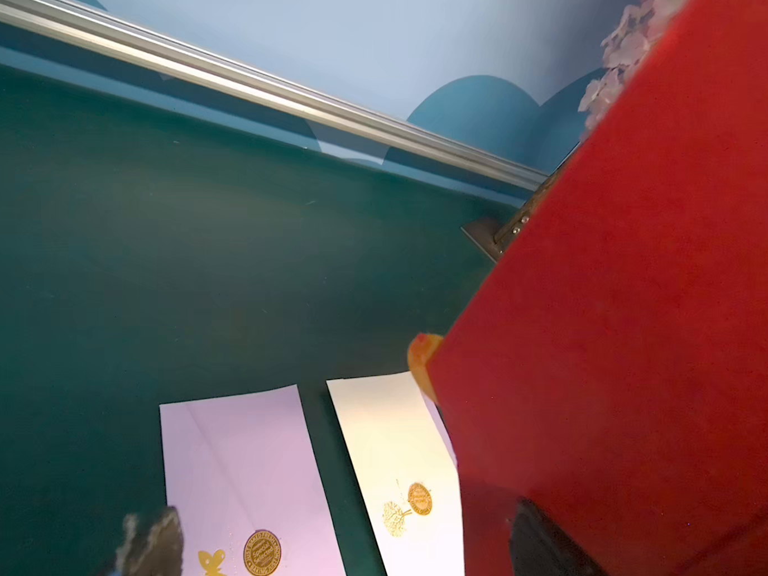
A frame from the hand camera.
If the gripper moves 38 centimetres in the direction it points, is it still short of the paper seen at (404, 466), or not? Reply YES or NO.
NO.
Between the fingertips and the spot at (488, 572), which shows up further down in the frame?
The spot at (488, 572).
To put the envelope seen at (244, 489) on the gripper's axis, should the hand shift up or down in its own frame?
Down.
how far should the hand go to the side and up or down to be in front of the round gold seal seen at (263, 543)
Left: 5.6 centimetres / down: 16.2 centimetres.
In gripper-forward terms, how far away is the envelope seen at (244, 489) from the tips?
11.7 centimetres.
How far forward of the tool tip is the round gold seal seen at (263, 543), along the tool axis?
9.2 centimetres.
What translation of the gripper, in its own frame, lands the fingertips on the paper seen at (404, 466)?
Right: 5.1 centimetres / down: 18.3 centimetres / forward: 16.8 centimetres.
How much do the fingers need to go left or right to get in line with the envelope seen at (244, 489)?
Left: 7.2 centimetres.
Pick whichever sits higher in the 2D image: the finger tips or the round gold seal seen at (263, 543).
The finger tips.
